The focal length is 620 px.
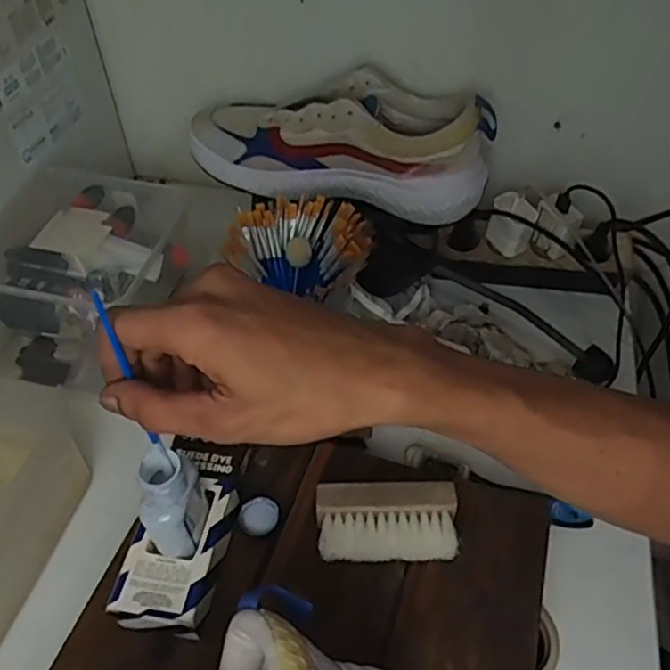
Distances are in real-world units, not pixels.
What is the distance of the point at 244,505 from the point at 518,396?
23.0 centimetres

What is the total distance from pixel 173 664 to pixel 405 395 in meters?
0.24

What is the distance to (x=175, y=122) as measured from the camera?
732 mm

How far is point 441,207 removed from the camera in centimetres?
59.4

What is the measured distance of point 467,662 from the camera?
1.271ft

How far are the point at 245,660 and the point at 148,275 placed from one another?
35.4 centimetres

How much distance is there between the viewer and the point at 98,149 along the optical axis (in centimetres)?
71.8

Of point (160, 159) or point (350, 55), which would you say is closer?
point (350, 55)

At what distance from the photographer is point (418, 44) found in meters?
0.65

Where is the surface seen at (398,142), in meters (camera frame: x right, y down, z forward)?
(0.057, -0.173, 0.561)

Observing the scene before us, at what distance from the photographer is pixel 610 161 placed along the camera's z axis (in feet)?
2.15

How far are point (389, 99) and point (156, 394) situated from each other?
42.7cm

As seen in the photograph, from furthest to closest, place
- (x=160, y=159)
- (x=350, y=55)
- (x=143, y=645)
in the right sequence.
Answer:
(x=160, y=159) > (x=350, y=55) > (x=143, y=645)

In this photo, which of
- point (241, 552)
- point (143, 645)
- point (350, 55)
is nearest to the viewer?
point (143, 645)

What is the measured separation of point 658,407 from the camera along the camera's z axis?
13.20 inches

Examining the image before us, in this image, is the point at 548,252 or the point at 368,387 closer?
the point at 368,387

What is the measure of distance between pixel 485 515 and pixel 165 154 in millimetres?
577

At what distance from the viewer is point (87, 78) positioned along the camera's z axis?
0.68m

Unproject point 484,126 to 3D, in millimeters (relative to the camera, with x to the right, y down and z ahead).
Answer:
(135, -190, 567)

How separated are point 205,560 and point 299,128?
0.38m

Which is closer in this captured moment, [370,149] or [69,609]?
[69,609]

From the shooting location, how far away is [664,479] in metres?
0.32

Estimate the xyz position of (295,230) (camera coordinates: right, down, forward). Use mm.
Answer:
(-34, -90, 539)
